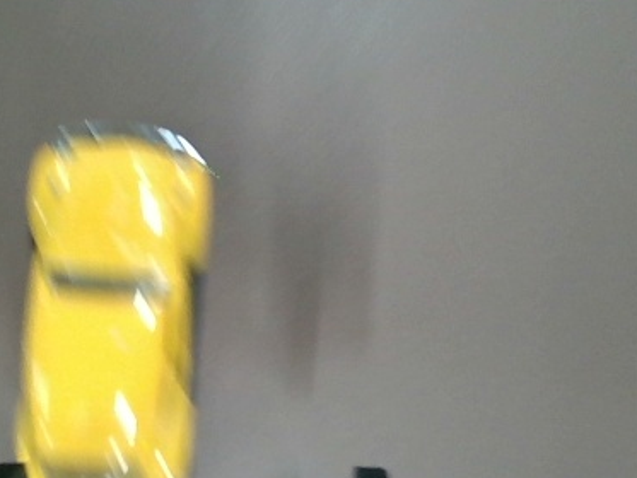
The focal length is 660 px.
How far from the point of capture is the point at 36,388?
137 millimetres

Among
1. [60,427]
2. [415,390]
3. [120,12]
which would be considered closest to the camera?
[60,427]

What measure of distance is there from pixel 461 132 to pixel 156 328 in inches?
4.44

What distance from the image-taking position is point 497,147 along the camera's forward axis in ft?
0.680

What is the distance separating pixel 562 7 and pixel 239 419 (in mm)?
158

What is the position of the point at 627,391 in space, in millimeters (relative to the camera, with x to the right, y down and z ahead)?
(96, 48, 218)

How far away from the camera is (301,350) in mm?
198

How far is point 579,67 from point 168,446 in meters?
0.164

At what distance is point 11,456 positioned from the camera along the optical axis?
182mm

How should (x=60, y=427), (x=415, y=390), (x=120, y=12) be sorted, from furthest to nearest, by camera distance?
1. (x=415, y=390)
2. (x=120, y=12)
3. (x=60, y=427)

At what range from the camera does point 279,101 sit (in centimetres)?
19.4

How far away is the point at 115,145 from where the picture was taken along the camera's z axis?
0.151 metres

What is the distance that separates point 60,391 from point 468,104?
0.465 feet

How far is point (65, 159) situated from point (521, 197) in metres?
0.135

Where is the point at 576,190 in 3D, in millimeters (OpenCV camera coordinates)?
(78, -15, 212)

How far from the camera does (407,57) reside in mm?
201

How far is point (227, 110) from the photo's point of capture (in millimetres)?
191

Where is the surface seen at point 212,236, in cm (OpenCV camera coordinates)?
(-3.1, -0.1, 19.2)

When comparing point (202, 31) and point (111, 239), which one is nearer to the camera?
point (111, 239)

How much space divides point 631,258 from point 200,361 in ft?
0.448

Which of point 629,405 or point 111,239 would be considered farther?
point 629,405

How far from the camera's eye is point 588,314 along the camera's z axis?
21.4 centimetres
